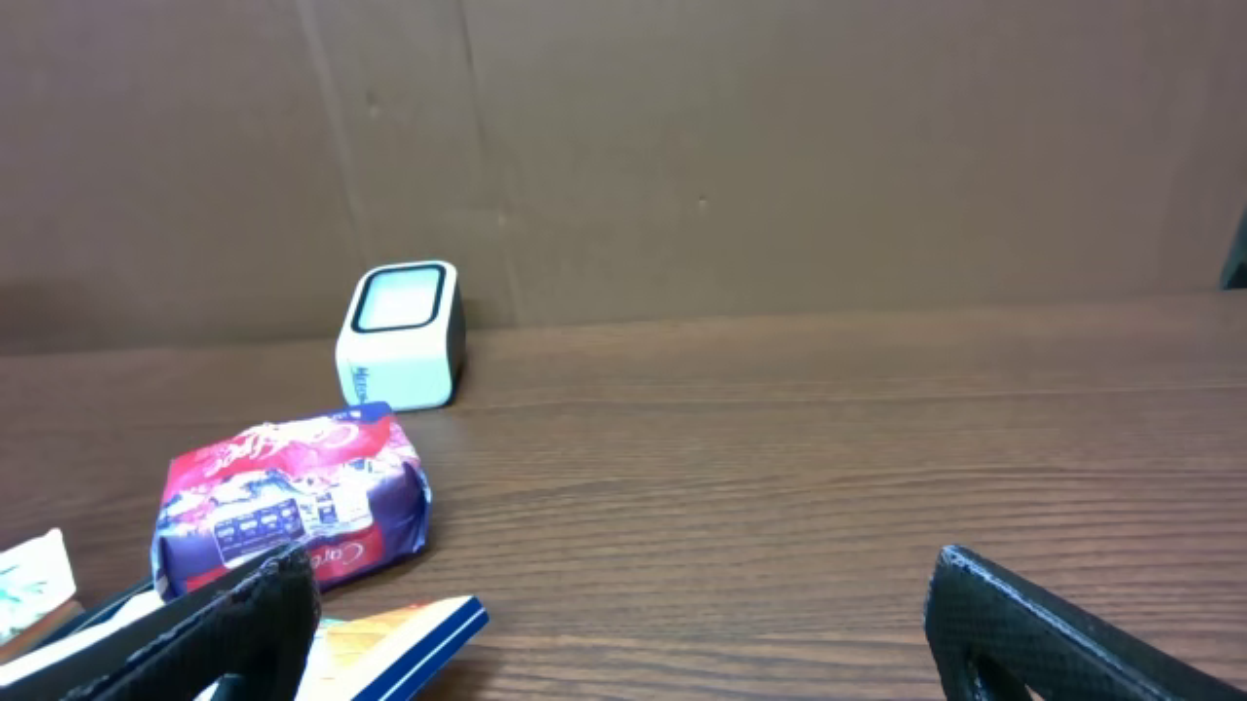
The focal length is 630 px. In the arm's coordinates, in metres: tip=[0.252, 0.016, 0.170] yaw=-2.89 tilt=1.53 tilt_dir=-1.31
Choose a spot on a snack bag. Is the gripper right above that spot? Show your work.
Snack bag: pixel (314, 479)
Going straight down, the gripper lands: below the image
Error right in the image: about -0.170 m
Error up in the image: about 0.188 m
Image right, in the arm's axes = (cos(yaw), sin(yaw)) = (cos(-2.89), sin(-2.89)) = (-0.969, -0.249)
Image up, in the arm's axes = (-sin(yaw), cos(yaw)) = (0.249, -0.969)
Move = error right * image right + error up * image up = -0.170 * (-0.969, -0.249) + 0.188 * (0.249, -0.969) = (0.212, -0.140) m
Goal = tip + move = (0.252, 0.016) + (0.212, -0.140) = (0.464, -0.124) m
Distance to move = sqrt(0.212^2 + (-0.140)^2) = 0.254 m
Lined up (within 0.02 m)? 0.254 >= 0.02, so no
